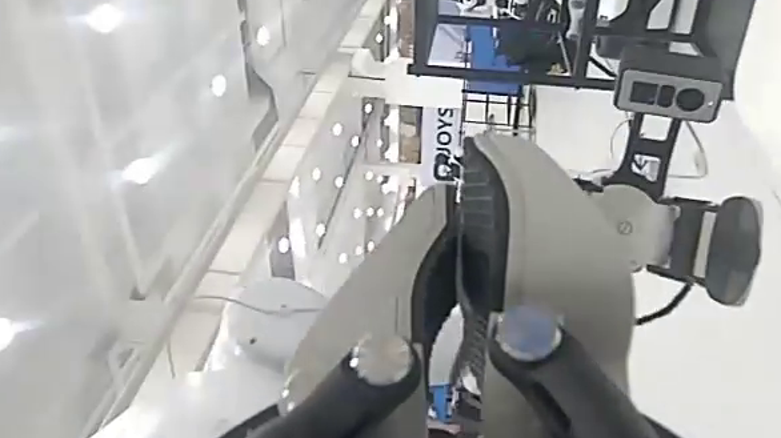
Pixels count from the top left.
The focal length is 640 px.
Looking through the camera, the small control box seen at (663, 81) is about 40.2cm away.
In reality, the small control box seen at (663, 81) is 6.3cm wide.
